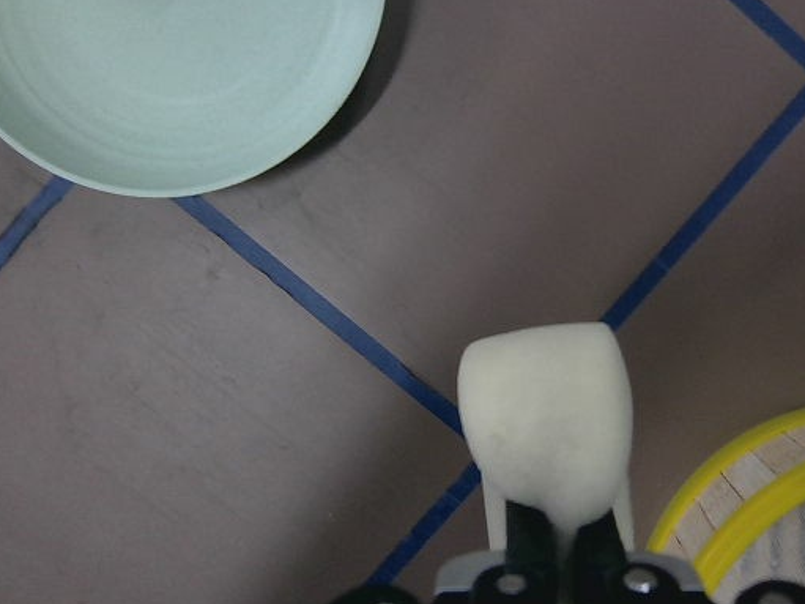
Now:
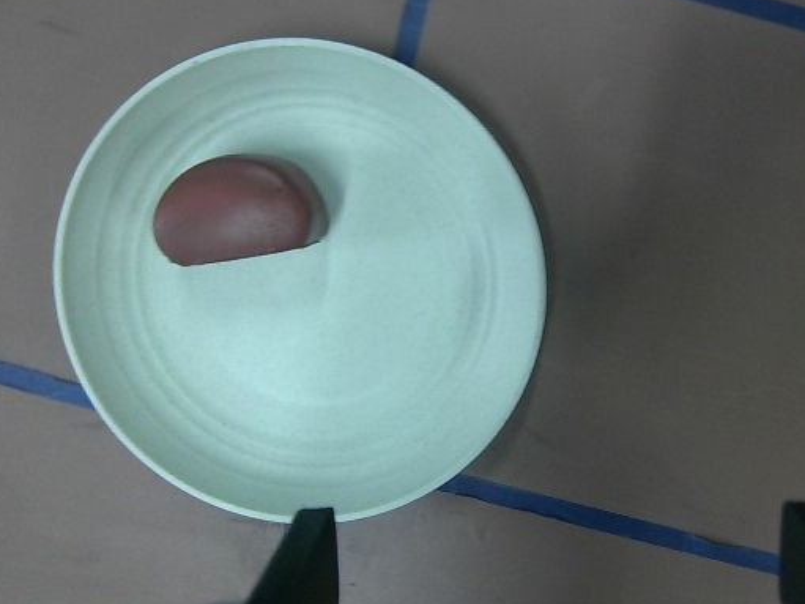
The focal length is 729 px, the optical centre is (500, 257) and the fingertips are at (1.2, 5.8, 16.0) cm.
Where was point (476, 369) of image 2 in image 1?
[276, 123]
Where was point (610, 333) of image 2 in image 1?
[411, 150]
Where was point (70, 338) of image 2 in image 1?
out of view
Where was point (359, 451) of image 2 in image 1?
[140, 147]
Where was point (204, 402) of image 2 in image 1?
[27, 41]
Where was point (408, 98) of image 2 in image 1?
out of view
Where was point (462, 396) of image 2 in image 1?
[253, 141]
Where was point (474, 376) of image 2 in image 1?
[271, 127]
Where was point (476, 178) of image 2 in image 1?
out of view
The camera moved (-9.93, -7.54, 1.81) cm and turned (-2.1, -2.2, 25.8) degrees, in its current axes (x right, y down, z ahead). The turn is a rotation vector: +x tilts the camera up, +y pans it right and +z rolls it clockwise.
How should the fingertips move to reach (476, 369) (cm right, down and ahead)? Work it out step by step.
Same point in image 1: (276, 123)
Lens distortion: small
Corrected for the turn = (276, 123) rotated by (2.1, 2.2, -25.8) degrees = (263, 202)
Parallax in x = 263 − 476 = -213 px
Pixels from centre = 263 − 500 = -237 px
Depth = (focal length × move right − pixels from centre × move ahead) ÷ parallax = (729 × (-9.93) − (-237) × 1.81) ÷ (-213) = (-7238.97 − (-428.97)) ÷ (-213) = -6810 ÷ (-213) = 32.0 cm
Right of the camera = (x − centre x) × depth ÷ focal length = (476 − 500) × 32.0 ÷ 729 = -1.1 cm
Down from the camera = (y − centre y) × depth ÷ focal length = (369 − 257) × 32.0 ÷ 729 = 4.9 cm
Offset = (right, down, depth) − fingertips = (-1.1, 4.9, 32.0) − (1.2, 5.8, 16.0) = (-2.3, -0.9, 16.0) cm
Is that point where the fingertips would close? no
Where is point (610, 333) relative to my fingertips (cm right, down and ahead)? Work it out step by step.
Same point in image 1: (411, 150)
Lens distortion: small
Corrected for the turn = (411, 150) rotated by (2.1, 2.2, -25.8) degrees = (394, 167)
Parallax in x = 394 − 610 = -216 px
Pixels from centre = 394 − 500 = -106 px
Depth = (focal length × move right − pixels from centre × move ahead) ÷ parallax = (729 × (-9.93) − (-106) × 1.81) ÷ (-216) = (-7238.97 − (-191.86)) ÷ (-216) = -7047.11 ÷ (-216) = 32.6 cm
Right of the camera = (x − centre x) × depth ÷ focal length = (610 − 500) × 32.6 ÷ 729 = 4.9 cm
Down from the camera = (y − centre y) × depth ÷ focal length = (333 − 257) × 32.6 ÷ 729 = 3.4 cm
Offset = (right, down, depth) − fingertips = (4.9, 3.4, 32.6) − (1.2, 5.8, 16.0) = (3.7, -2.4, 16.6) cm
Is that point where the fingertips would close? no
